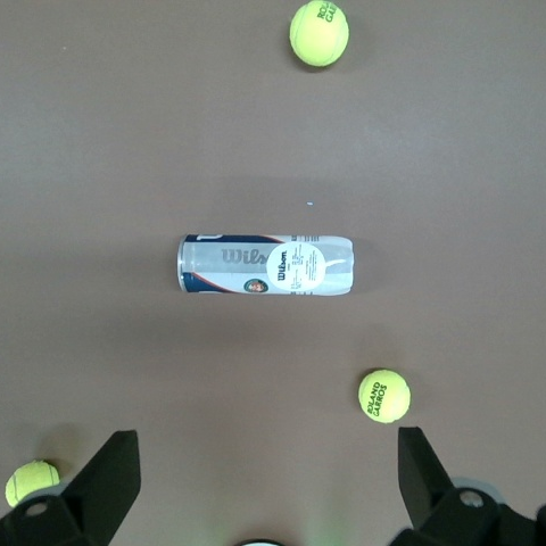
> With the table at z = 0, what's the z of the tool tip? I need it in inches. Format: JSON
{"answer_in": 17.3}
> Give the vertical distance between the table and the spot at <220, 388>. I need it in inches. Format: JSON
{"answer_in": 0.0}
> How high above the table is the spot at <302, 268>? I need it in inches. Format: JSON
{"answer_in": 2.7}
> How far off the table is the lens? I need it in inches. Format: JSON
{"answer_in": 23.2}
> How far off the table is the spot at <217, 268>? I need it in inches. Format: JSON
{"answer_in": 2.8}
